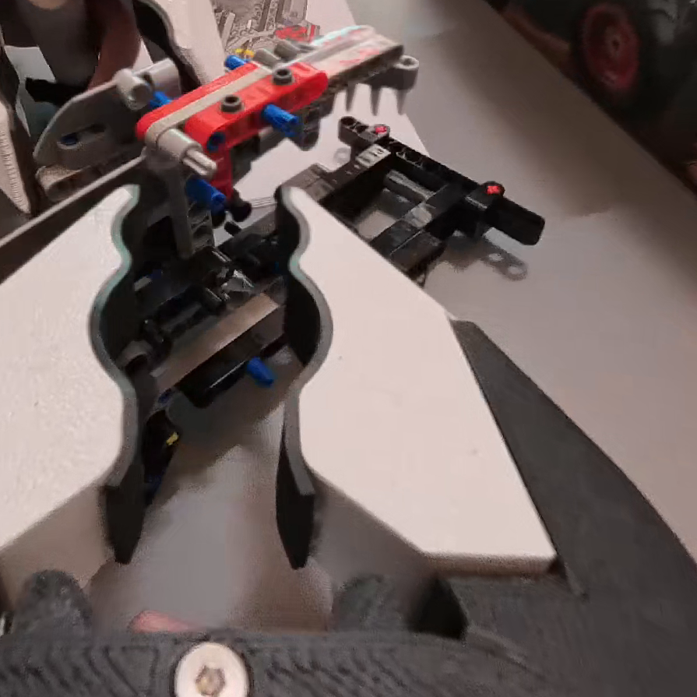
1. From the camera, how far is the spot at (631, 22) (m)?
0.244 metres.
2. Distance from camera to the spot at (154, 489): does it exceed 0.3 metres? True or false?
False.
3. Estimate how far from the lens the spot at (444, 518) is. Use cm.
7.4 centimetres.
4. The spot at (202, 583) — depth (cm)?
17.3 centimetres.
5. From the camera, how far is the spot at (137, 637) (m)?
0.055 metres.
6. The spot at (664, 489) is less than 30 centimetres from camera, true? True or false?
True.
